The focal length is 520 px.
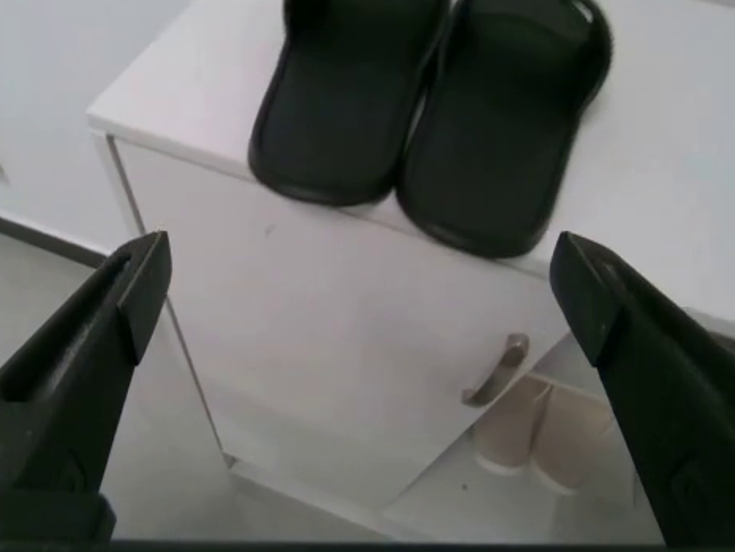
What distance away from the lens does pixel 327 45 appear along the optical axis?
0.304m

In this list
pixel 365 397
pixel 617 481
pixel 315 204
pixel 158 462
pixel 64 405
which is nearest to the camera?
pixel 64 405

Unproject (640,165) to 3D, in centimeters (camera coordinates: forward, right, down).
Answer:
(33.1, 16.8, -6.8)

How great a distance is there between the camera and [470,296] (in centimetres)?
30.4

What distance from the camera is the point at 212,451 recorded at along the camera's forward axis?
3.238 feet

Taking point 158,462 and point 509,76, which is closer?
point 509,76

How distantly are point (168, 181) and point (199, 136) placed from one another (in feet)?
0.128

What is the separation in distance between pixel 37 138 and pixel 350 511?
86.2 cm

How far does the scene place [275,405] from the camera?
55.6 centimetres

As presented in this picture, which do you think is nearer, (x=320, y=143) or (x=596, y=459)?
(x=320, y=143)

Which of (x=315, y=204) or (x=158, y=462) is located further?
(x=158, y=462)

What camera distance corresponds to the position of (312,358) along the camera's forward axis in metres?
0.428

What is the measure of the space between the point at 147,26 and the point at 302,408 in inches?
18.72

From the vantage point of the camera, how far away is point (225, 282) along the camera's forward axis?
367 millimetres

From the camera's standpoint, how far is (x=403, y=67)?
306 millimetres

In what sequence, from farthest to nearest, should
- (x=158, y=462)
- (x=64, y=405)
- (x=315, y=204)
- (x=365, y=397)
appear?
(x=158, y=462) > (x=365, y=397) > (x=315, y=204) > (x=64, y=405)

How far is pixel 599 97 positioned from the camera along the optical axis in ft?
1.200

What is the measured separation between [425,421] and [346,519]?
619 mm

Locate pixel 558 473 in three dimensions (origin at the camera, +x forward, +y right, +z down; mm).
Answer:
(678, 242, 253)

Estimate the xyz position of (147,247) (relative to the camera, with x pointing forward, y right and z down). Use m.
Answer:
(0.114, -0.050, -0.006)

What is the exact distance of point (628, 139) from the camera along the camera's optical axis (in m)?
0.344

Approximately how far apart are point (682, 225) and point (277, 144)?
23.2 cm

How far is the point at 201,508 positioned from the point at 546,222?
35.93 inches
